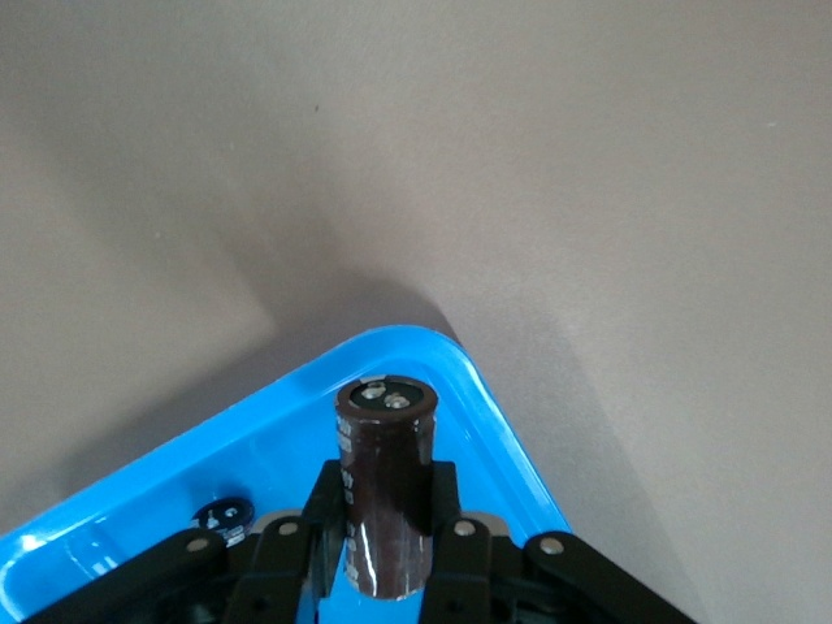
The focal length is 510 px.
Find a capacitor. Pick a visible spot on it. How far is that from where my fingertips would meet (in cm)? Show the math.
Where the fingertips would meet: at (388, 508), depth ≈ 16.4 cm
Capacitor: at (385, 501), depth ≈ 14.2 cm
Ahead = object depth - fingertip depth = 14.2 - 16.4 = -2.2 cm
Right of the fingertips ≈ 0.1 cm
Down from the fingertips ≈ -1.0 cm
Total distance = √(ahead² + right² + down²) = √((-2.2)² + 0.1² + (-1.0)²) = 2.4 cm
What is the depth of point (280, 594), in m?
0.088
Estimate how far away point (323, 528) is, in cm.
12.4
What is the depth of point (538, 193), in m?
0.221
